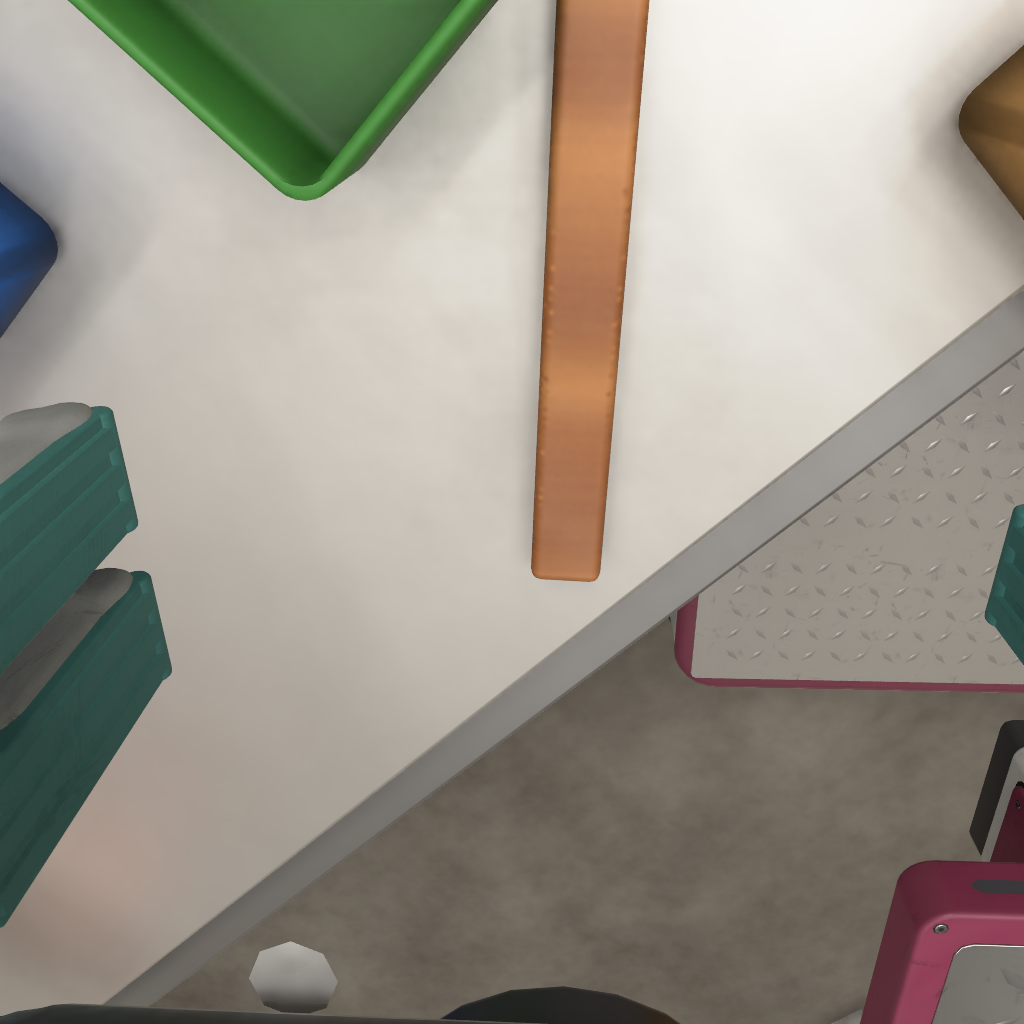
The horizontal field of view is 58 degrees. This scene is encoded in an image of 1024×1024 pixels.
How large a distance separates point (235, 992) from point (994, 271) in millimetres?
1918

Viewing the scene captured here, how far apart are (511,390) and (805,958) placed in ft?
5.47

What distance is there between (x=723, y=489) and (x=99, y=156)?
185 millimetres

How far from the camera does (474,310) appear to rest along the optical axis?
0.24m

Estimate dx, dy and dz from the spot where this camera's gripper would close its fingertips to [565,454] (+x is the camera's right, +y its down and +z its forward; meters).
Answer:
(0.007, -0.021, 0.116)

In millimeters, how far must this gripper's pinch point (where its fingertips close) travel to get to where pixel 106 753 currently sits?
67

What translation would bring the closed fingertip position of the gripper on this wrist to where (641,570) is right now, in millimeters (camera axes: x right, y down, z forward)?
(32, 12, 145)

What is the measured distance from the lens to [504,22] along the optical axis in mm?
212

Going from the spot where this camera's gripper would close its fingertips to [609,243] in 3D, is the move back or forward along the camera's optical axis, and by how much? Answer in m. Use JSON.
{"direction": "forward", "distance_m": 0.089}

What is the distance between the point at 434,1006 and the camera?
174.2 cm

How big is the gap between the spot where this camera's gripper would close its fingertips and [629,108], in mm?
123

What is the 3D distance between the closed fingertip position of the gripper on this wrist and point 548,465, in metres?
0.12

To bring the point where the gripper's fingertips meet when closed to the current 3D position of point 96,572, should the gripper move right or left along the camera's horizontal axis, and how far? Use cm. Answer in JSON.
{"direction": "left", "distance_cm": 6.7}

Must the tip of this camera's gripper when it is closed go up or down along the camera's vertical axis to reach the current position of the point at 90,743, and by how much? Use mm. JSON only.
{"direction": "down", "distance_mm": 25}

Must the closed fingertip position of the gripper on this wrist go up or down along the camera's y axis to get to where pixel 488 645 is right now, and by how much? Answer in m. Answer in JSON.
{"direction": "down", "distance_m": 0.036}

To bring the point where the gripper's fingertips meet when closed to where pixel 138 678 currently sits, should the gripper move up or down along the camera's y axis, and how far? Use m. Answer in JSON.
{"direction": "down", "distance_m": 0.018}

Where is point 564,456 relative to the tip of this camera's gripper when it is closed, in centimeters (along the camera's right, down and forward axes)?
(0.7, -2.1, 11.6)

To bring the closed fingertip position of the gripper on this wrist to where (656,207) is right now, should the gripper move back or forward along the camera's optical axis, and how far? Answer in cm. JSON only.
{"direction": "forward", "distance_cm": 9.6}

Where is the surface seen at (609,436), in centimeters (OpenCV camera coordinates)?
(2.6, -2.0, 24.6)

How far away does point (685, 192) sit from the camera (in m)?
0.23
